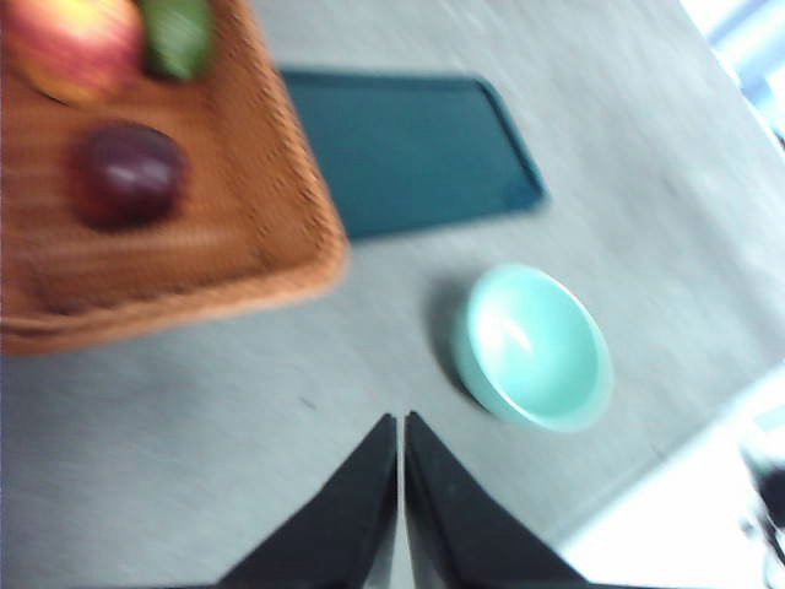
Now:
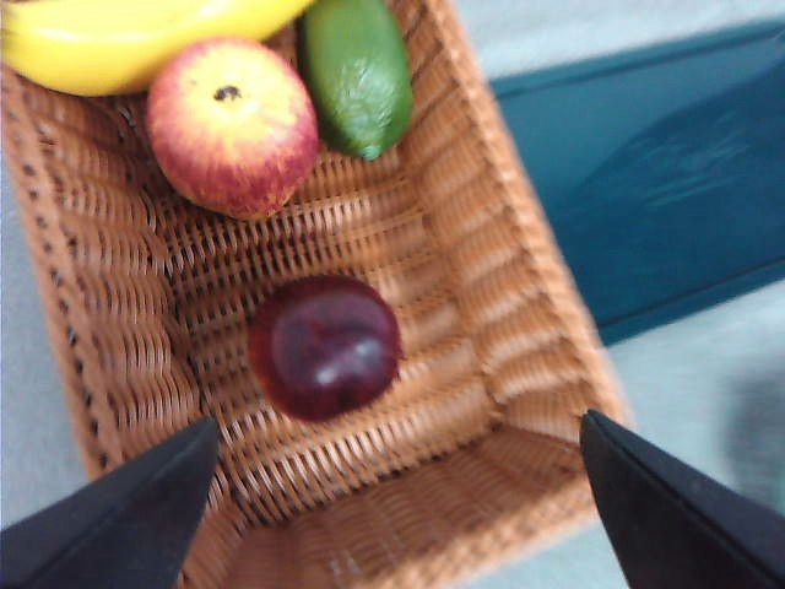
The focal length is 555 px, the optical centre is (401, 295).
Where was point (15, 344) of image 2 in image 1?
out of view
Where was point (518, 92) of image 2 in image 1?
[293, 80]
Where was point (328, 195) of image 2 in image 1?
[142, 107]
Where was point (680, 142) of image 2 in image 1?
[402, 134]
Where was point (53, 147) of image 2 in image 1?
out of view
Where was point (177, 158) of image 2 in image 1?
[33, 30]
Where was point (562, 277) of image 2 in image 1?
[307, 159]
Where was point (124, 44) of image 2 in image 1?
out of view
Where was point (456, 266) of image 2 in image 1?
[239, 163]
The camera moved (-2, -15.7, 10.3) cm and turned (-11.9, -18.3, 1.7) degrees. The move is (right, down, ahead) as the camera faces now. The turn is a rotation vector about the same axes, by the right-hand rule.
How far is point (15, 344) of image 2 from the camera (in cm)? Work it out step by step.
Same point in image 1: out of view, so can't triangulate
Depth by eye ≈ 25.4 cm
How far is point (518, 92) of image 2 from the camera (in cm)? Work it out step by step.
Same point in image 1: (293, 80)
Lens distortion: small
Corrected for the turn = (293, 80) rotated by (11.9, 18.3, -1.7) degrees = (462, -62)
Disparity in y = -62 - 92 = -154 px
Pixels from centre = -62 - 295 = -357 px
Depth = (focal length · move down - pixels from centre · move ahead) / disparity = (555 · (-15.7) - (-357) · 10.3) / (-154) = (-8713.5 - (-3677.1)) / (-154) = -5036.4 / (-154) = 32.7 cm
